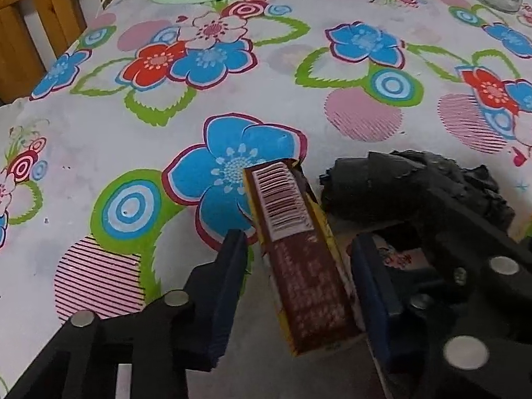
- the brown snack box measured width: 23 millimetres
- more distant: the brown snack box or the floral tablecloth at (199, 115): the floral tablecloth
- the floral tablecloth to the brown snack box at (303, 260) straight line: 142 millimetres
